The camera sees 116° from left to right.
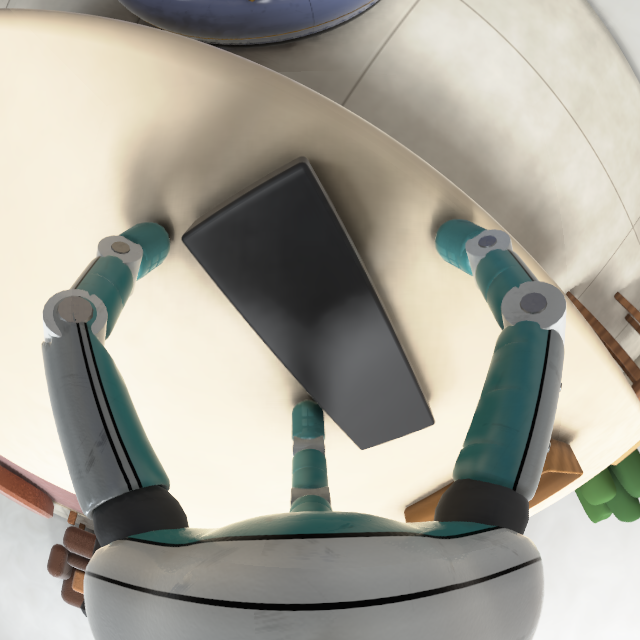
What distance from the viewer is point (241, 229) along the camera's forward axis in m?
0.099

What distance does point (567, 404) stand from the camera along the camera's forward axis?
216mm

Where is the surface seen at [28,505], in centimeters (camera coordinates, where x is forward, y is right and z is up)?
(163.2, -264.5, -168.3)

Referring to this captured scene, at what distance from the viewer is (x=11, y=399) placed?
18.2 cm

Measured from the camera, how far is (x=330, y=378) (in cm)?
14.3

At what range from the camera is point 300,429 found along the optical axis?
0.528ft

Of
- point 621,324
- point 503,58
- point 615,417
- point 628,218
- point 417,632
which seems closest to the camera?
point 417,632

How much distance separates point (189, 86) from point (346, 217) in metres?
0.077

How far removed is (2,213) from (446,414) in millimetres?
293

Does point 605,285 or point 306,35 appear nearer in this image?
point 306,35

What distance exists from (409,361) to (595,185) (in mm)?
989

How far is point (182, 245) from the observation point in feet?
0.389

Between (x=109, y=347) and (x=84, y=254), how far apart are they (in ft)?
0.188

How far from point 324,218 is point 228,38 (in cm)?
53.5

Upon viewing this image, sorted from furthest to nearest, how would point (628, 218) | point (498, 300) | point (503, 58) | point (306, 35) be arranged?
1. point (628, 218)
2. point (503, 58)
3. point (306, 35)
4. point (498, 300)

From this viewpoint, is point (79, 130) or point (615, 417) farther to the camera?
point (615, 417)

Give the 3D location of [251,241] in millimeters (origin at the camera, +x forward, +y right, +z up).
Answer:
(101, -23, 26)

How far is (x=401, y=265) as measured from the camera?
130mm

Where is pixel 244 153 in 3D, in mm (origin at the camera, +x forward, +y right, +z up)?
(99, -27, 59)

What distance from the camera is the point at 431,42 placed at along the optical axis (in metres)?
0.448

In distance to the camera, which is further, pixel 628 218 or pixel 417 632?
pixel 628 218

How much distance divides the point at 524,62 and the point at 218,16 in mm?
656

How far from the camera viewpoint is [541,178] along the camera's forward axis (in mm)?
625
